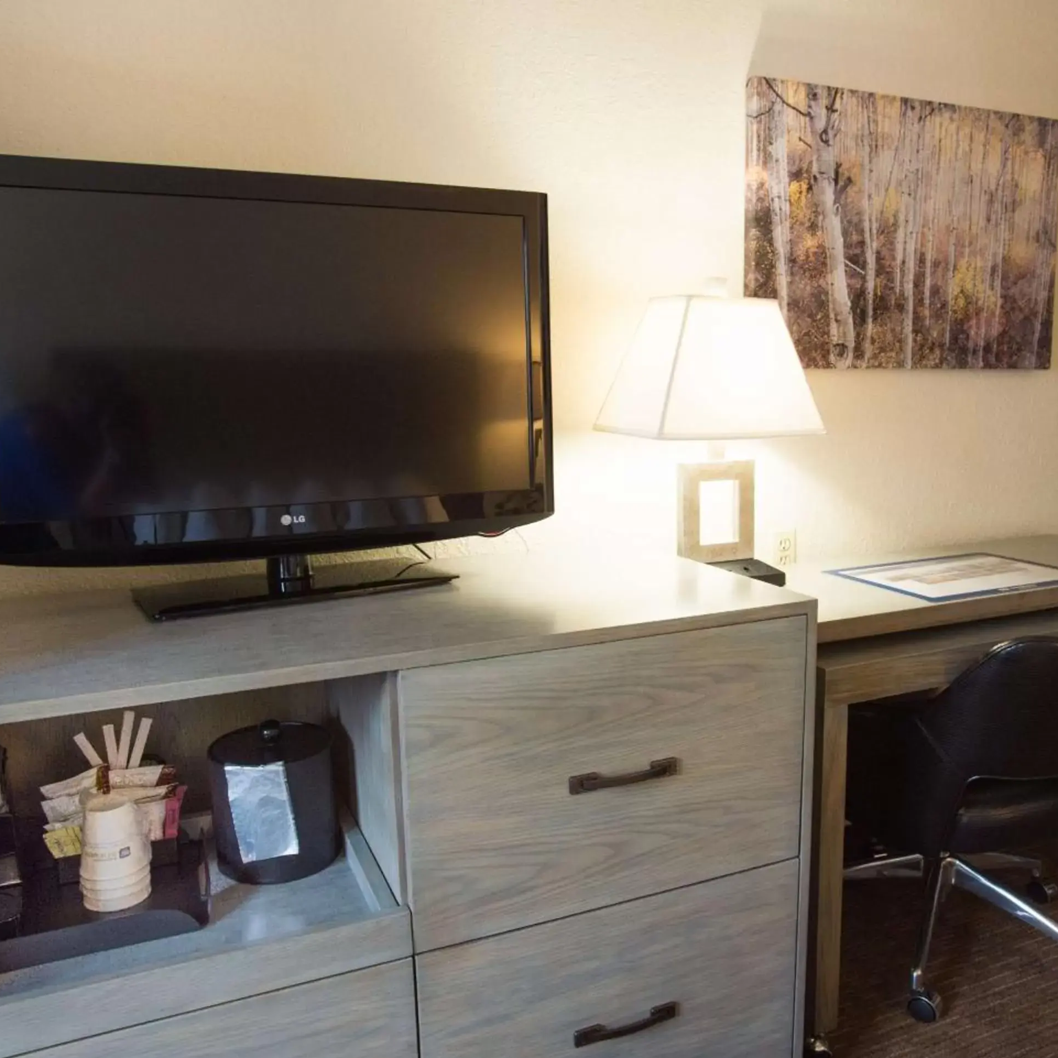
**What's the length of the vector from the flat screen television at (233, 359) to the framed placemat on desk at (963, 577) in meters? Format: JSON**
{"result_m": 1.46}

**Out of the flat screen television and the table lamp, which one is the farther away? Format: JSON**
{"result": "table lamp"}

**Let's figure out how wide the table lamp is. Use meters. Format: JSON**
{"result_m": 0.39}

